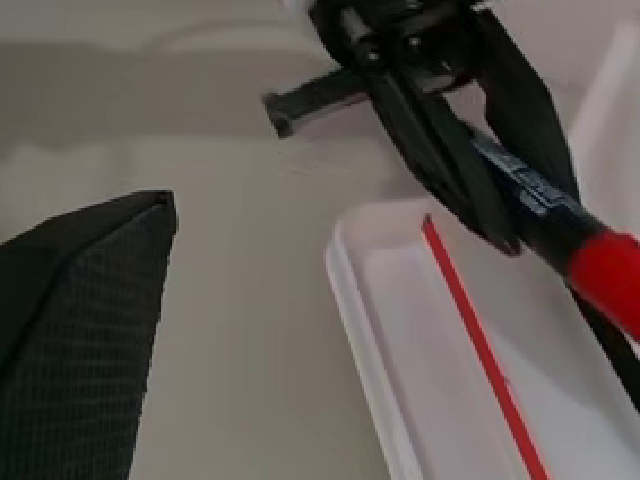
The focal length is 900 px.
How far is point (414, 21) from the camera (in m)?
0.280
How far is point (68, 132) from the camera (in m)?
0.349
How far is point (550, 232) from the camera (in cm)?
25.2
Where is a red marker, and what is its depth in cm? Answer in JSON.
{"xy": [600, 263], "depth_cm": 23.8}
